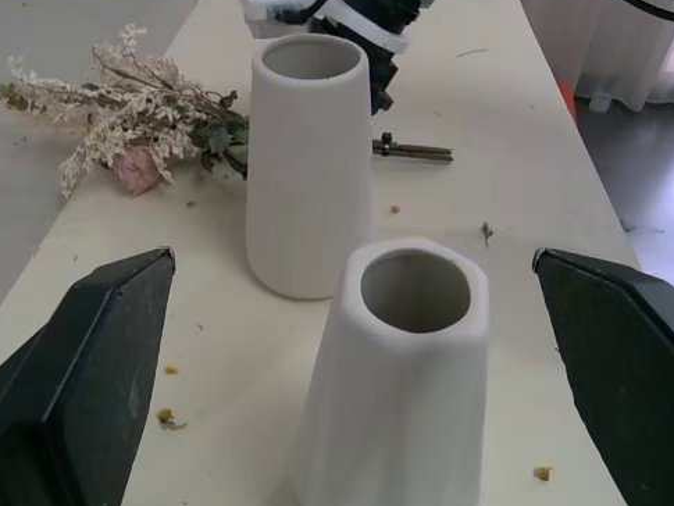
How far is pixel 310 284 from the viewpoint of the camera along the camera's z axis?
0.312m

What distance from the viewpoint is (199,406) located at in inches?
10.56

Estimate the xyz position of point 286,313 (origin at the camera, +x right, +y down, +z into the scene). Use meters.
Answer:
(-0.029, 0.035, 0.311)

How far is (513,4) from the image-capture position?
2.145ft

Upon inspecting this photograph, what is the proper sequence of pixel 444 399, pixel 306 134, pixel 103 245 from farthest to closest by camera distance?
1. pixel 103 245
2. pixel 306 134
3. pixel 444 399

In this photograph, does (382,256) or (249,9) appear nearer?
(382,256)

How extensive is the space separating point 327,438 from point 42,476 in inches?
4.99

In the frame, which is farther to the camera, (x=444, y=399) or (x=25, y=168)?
(x=25, y=168)

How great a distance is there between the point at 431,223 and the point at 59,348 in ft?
1.066

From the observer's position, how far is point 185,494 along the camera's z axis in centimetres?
24.0

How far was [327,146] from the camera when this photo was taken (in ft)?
0.865

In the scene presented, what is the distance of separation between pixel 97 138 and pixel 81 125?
2.88 inches

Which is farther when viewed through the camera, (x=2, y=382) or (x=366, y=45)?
(x=366, y=45)

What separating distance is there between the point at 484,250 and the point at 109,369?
0.312 metres

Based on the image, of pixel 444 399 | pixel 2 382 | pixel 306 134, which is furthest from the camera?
pixel 306 134

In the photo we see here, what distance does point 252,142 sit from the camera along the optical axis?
0.273m

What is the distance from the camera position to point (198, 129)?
37.7 cm

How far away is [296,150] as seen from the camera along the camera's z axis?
0.858ft

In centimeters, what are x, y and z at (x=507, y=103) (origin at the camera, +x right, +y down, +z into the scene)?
(15.1, -13.3, 48.7)

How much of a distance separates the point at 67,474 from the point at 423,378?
10.5 centimetres

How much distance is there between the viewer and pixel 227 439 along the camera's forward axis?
0.844 feet

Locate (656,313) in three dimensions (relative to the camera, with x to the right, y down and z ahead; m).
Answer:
(0.042, 0.008, 0.073)

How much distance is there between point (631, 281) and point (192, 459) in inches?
8.72
